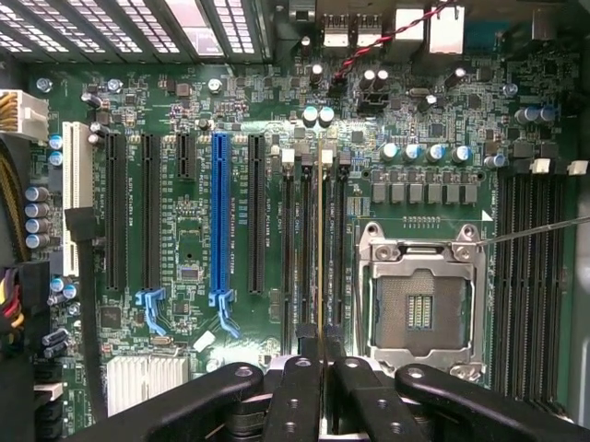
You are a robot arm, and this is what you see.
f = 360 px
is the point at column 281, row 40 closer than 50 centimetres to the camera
Yes.
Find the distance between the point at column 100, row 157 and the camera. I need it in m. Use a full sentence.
The distance between the lens and the point at column 100, row 157 is 0.213 metres.
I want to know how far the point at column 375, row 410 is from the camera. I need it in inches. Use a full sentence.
Relative to the camera, the point at column 375, row 410 sits at a depth of 3.2 inches.
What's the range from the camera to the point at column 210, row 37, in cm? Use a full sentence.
From where the picture was taken, the point at column 210, row 37 is about 18.3 centimetres away.
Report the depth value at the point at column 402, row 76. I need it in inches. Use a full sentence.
The point at column 402, row 76 is at a depth of 8.3 inches.
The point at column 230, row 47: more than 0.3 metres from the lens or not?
No.
